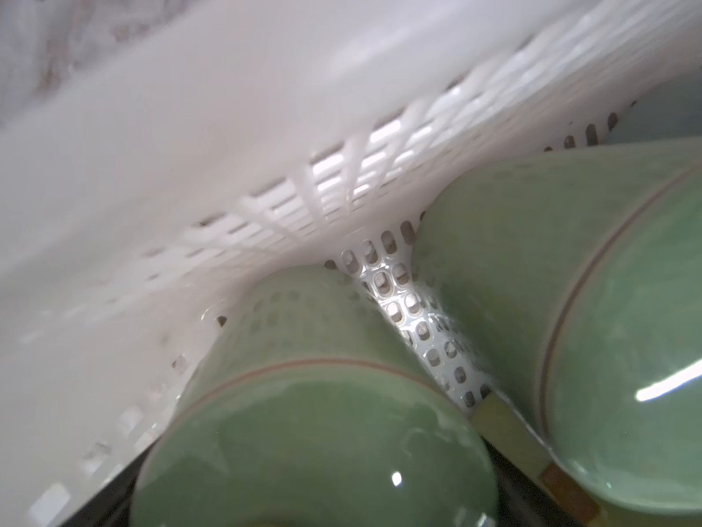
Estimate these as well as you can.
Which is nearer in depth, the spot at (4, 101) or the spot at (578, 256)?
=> The spot at (578, 256) is closest.
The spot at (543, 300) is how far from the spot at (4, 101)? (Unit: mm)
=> Close to 198mm.
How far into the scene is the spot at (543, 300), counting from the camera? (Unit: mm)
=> Somewhere near 71mm.
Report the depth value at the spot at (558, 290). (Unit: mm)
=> Depth: 69mm.
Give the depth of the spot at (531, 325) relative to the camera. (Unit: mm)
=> Roughly 72mm.
